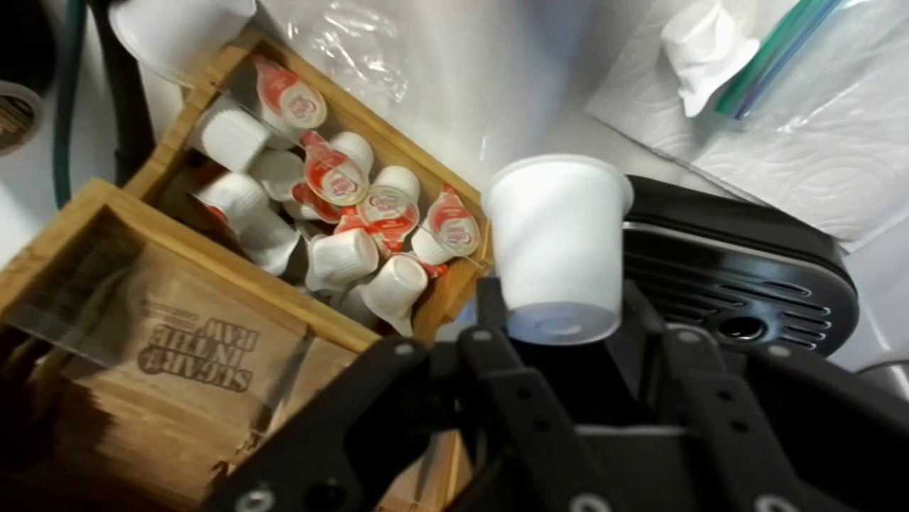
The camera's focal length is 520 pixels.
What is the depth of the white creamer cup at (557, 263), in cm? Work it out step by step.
Real span ≈ 5.8 cm
Edges: (557, 154), (557, 344)
Span in the image = 344 − 154 = 190 px
Distance from the camera = focal length × real span ÷ span in the image = 520 × 5.8 ÷ 190 = 15.9 cm
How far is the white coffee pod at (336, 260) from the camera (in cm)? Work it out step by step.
Real span ≈ 3.9 cm
Edges: (309, 260), (378, 260)
Span in the image = 378 − 309 = 69 px
Distance from the camera = focal length × real span ÷ span in the image = 520 × 3.9 ÷ 69 = 29.4 cm
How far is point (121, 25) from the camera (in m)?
0.229
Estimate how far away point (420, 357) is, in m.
0.118
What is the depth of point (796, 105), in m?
0.232
